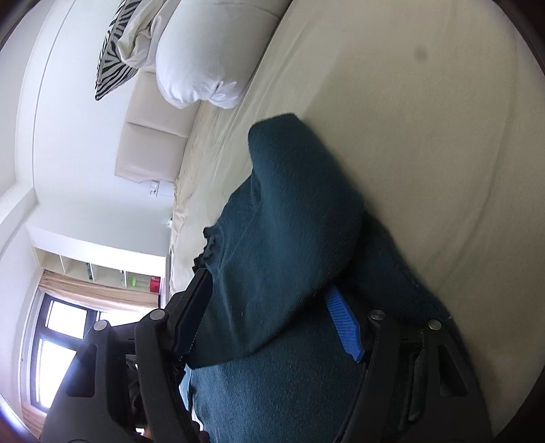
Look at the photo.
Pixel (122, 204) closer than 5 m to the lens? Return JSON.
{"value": true}
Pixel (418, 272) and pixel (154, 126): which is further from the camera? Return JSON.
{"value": "pixel (154, 126)"}
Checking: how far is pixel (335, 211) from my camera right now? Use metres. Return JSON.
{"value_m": 0.118}
